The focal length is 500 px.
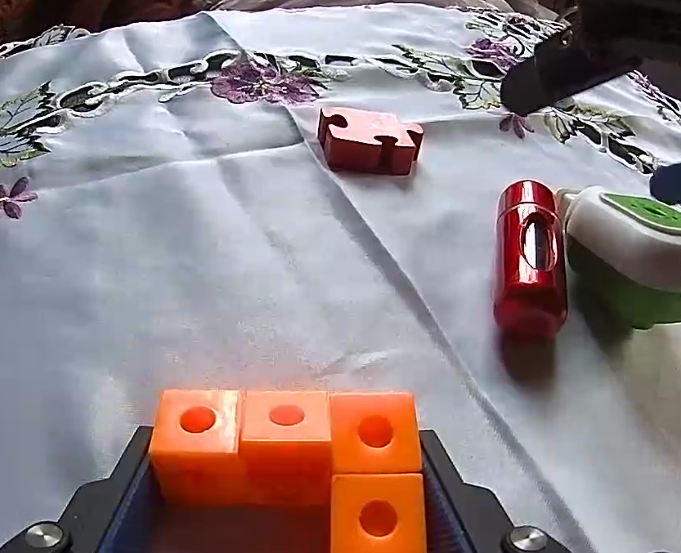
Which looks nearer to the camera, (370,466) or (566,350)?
(370,466)

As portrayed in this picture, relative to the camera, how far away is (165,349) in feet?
0.445

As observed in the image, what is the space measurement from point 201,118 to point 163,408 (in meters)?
0.166

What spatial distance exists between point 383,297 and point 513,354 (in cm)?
4.6

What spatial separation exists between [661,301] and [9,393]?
20.1 centimetres

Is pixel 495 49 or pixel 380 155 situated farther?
pixel 495 49

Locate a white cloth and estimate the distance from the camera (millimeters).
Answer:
[148,258], 160 millimeters

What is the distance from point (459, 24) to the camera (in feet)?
1.314

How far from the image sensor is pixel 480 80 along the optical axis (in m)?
0.316

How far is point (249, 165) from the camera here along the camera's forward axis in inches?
8.12

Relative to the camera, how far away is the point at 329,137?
8.39 inches

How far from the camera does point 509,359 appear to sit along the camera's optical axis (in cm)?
15.2

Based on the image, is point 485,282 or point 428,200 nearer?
point 485,282

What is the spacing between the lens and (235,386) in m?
0.131

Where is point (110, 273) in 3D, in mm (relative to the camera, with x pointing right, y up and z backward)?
(-75, 2, -153)

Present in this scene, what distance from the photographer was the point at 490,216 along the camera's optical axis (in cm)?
20.7

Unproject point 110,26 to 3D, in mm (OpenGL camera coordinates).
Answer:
(-243, 280, -461)

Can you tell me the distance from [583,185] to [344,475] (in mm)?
217
